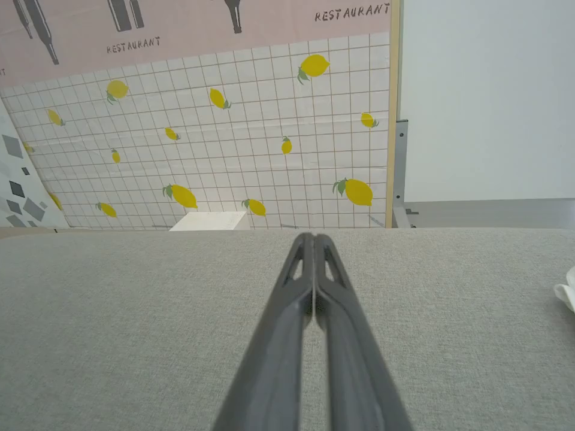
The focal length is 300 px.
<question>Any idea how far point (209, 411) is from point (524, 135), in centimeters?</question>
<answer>110.3 centimeters</answer>
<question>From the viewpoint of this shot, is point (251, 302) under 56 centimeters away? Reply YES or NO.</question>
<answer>YES</answer>
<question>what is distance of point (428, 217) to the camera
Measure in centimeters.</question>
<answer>106.7 centimeters</answer>
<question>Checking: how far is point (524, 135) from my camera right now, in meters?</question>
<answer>0.867 meters</answer>
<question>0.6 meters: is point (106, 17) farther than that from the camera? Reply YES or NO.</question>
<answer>YES</answer>
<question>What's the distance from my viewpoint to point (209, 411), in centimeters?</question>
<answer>19.6 centimeters</answer>
